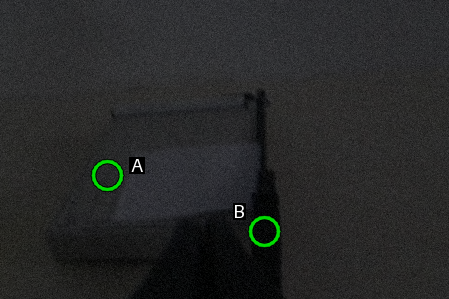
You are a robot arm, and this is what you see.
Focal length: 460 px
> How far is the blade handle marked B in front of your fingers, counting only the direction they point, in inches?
6.7
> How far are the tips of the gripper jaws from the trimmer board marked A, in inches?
13.8
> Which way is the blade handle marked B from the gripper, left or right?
right
